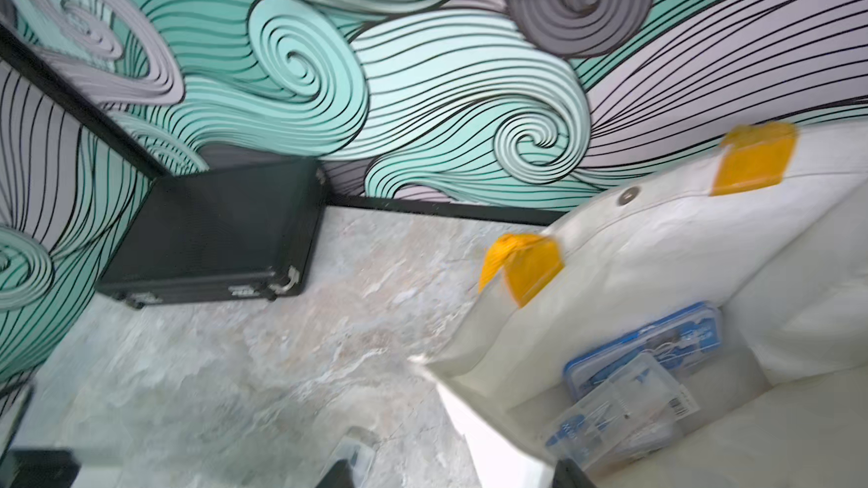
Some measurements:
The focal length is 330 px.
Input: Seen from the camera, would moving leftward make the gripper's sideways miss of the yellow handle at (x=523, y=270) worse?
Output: Yes
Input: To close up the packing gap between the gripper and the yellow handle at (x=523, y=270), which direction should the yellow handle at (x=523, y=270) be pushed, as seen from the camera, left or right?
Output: Left
